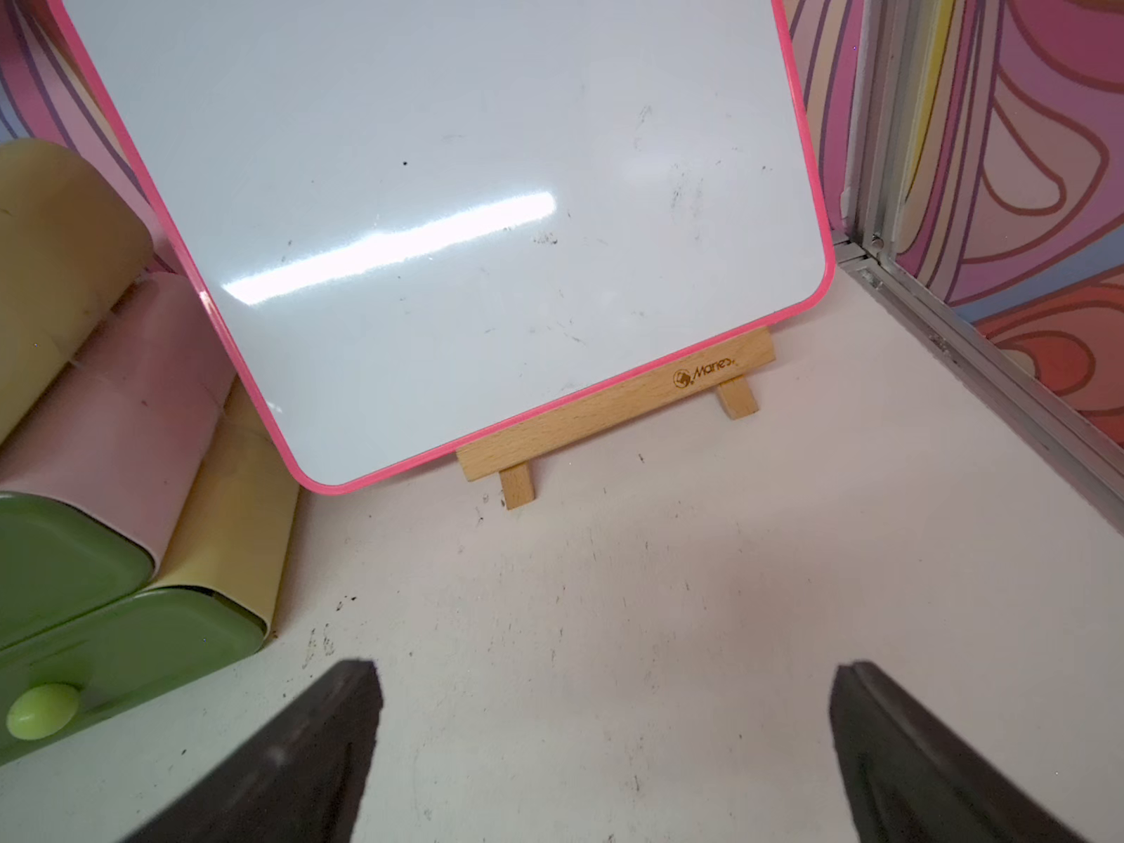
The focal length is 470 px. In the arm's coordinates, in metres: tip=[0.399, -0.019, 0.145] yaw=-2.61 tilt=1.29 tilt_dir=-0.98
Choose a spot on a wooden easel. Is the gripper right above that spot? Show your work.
Wooden easel: at (717, 367)
Spot straight below the gripper: (686, 823)
Error right in the image ≈ 0.046 m
Error up in the image ≈ 0.197 m
Image right, in the arm's axes = (cos(yaw), sin(yaw)) = (cos(-2.61), sin(-2.61)) = (-0.862, -0.507)
Image up, in the arm's axes = (-sin(yaw), cos(yaw)) = (0.507, -0.862)
Move = error right * image right + error up * image up = 0.046 * (-0.862, -0.507) + 0.197 * (0.507, -0.862) = (0.060, -0.193) m
Target = tip + move = (0.399, -0.019) + (0.060, -0.193) = (0.459, -0.212) m
Distance to move = sqrt(0.060^2 + (-0.193)^2) = 0.202 m
Lined up (within 0.02 m)? 0.202 >= 0.02, so no
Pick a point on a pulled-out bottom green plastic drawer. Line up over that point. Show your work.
Pulled-out bottom green plastic drawer: at (155, 639)
Spot straight below the gripper: (686, 823)
Error right in the image ≈ -0.272 m
Error up in the image ≈ 0.074 m
Image right, in the arm's axes = (cos(yaw), sin(yaw)) = (cos(-2.61), sin(-2.61)) = (-0.862, -0.507)
Image up, in the arm's axes = (-sin(yaw), cos(yaw)) = (0.507, -0.862)
Move = error right * image right + error up * image up = -0.272 * (-0.862, -0.507) + 0.074 * (0.507, -0.862) = (0.272, 0.074) m
Target = tip + move = (0.399, -0.019) + (0.272, 0.074) = (0.671, 0.055) m
Distance to move = sqrt(0.272^2 + 0.074^2) = 0.282 m
Lined up before moving (within 0.02 m)? 0.282 >= 0.02, so no
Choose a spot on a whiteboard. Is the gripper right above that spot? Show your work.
Whiteboard: at (474, 203)
Spot straight below the gripper: (686, 823)
Error right in the image ≈ -0.075 m
Error up in the image ≈ 0.232 m
Image right, in the arm's axes = (cos(yaw), sin(yaw)) = (cos(-2.61), sin(-2.61)) = (-0.862, -0.507)
Image up, in the arm's axes = (-sin(yaw), cos(yaw)) = (0.507, -0.862)
Move = error right * image right + error up * image up = -0.075 * (-0.862, -0.507) + 0.232 * (0.507, -0.862) = (0.182, -0.162) m
Target = tip + move = (0.399, -0.019) + (0.182, -0.162) = (0.581, -0.181) m
Distance to move = sqrt(0.182^2 + (-0.162)^2) = 0.244 m
Lined up (within 0.02 m)? 0.244 >= 0.02, so no
